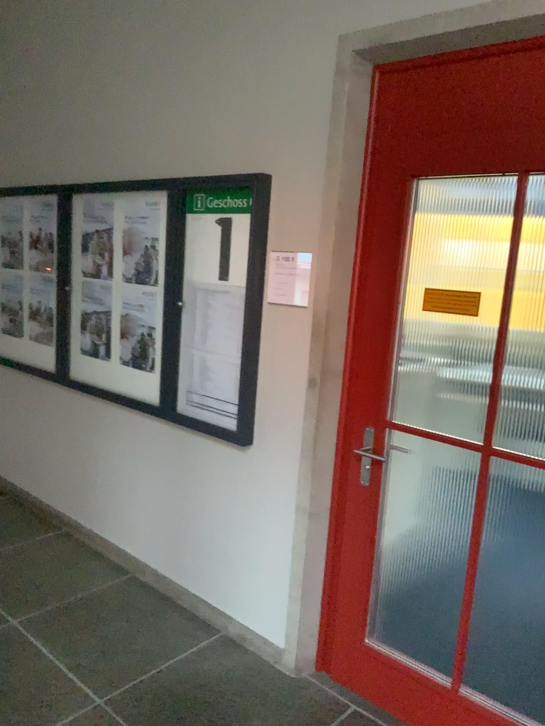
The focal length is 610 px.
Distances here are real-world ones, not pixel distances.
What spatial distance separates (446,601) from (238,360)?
123cm

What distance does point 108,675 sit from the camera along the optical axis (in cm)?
239

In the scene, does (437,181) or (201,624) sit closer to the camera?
(437,181)

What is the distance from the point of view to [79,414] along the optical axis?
3.52 metres

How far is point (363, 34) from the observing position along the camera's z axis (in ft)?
6.86

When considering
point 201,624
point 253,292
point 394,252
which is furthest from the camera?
point 201,624

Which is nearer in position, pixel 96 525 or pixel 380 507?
pixel 380 507

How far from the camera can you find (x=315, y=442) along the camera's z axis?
2328 mm

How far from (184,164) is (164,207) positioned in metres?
0.23

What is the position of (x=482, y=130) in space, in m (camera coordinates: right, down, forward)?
(0.67, -0.72, 1.93)

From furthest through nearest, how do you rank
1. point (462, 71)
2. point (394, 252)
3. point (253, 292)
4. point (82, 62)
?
point (82, 62)
point (253, 292)
point (394, 252)
point (462, 71)

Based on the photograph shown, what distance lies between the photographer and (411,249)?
2.15 meters

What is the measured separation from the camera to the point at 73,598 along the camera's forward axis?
289 cm

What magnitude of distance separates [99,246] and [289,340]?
4.59ft

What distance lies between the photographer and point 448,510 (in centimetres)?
209

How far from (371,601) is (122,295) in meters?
1.91

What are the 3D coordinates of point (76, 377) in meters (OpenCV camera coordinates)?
(-1.11, 0.13, 3.47)

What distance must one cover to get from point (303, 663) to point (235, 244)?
1.78 meters

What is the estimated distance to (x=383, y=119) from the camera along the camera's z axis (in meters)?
2.18

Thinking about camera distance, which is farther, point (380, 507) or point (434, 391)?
point (380, 507)

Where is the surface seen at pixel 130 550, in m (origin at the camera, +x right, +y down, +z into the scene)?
(-0.75, 1.04, 3.25)

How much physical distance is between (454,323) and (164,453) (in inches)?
64.0

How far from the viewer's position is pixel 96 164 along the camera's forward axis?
3.23m
